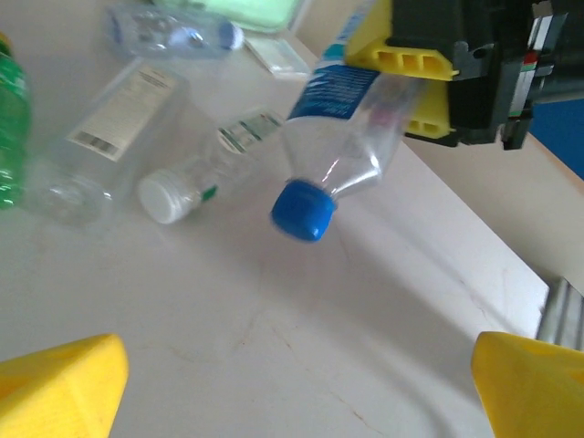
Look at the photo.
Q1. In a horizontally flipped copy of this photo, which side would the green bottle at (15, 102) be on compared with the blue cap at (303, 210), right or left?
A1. right

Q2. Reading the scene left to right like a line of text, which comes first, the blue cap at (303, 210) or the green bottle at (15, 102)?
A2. the green bottle

